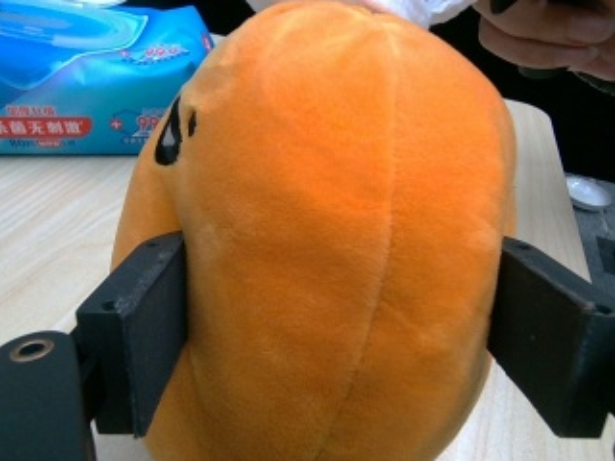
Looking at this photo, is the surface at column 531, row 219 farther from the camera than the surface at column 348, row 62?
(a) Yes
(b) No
(a) Yes
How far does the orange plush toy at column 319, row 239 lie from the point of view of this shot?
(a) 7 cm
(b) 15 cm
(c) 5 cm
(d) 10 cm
(a) 7 cm
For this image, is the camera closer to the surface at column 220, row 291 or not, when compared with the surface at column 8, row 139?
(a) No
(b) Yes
(b) Yes
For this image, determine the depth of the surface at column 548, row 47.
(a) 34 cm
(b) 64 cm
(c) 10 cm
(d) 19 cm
(d) 19 cm
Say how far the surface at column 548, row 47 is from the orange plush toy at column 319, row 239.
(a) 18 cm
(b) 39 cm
(a) 18 cm
